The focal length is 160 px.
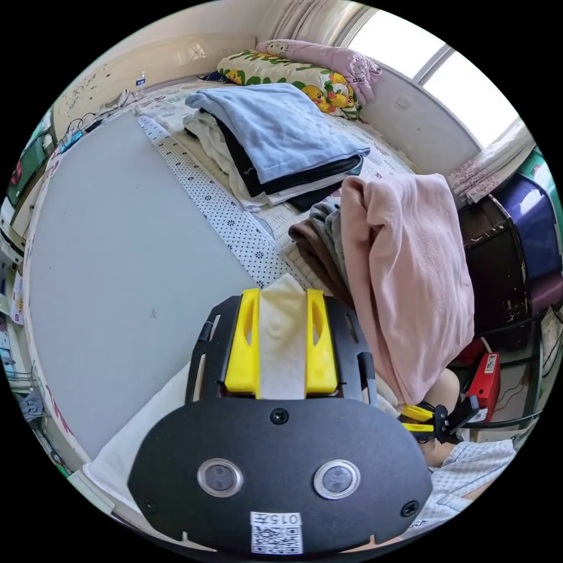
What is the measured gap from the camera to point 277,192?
0.808 ft

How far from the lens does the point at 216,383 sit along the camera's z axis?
60 millimetres

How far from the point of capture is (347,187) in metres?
0.162

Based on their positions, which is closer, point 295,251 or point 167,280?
point 167,280

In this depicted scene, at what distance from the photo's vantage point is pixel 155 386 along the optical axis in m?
0.123

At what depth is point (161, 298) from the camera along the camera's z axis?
0.507 ft

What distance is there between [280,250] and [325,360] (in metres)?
0.184

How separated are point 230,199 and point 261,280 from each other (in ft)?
0.485

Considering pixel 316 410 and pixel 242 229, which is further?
pixel 242 229

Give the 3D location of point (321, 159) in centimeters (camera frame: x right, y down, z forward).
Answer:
(6.8, -22.9, 23.9)

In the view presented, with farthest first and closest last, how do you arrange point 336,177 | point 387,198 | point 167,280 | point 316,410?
point 336,177
point 167,280
point 387,198
point 316,410

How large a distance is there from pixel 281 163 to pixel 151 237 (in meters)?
0.224

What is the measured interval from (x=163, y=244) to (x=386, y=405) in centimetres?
37.7

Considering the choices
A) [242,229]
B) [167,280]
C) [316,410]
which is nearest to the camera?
[316,410]

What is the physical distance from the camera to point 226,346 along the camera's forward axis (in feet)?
0.248

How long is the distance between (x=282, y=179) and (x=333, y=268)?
0.167 metres

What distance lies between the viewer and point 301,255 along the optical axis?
0.239 m

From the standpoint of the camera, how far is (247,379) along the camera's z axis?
6.3 cm

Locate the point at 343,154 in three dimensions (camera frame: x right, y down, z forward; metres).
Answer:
(0.118, -0.265, 0.252)

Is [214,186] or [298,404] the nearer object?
[298,404]

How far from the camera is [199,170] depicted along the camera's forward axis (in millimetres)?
236

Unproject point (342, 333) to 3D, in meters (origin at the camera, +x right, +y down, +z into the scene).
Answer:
(0.031, 0.025, 0.083)
